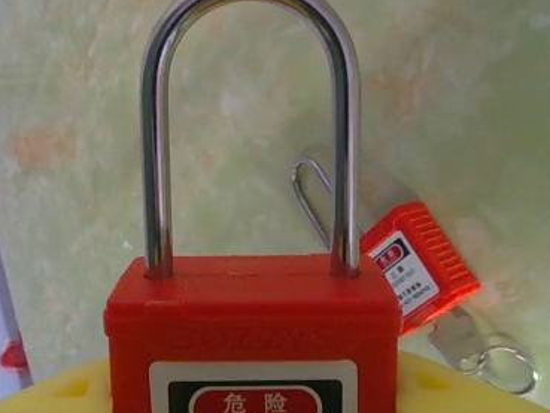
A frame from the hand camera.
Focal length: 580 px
Distance of the point at (182, 190) from the lens? Tell me briefly.
Along the camera's viewing axis, the point at (182, 190) is 40cm out.
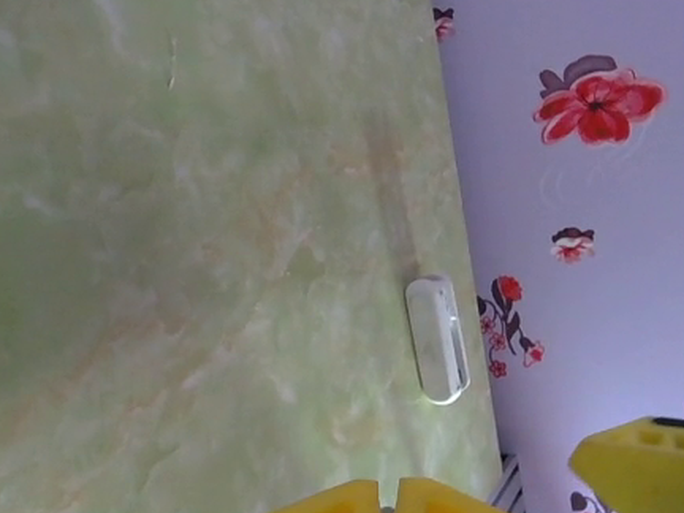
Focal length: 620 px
Distance of the point at (243, 303) from the lens? Tell me briefly.
Along the camera's viewing axis, the point at (243, 303) is 34cm out.
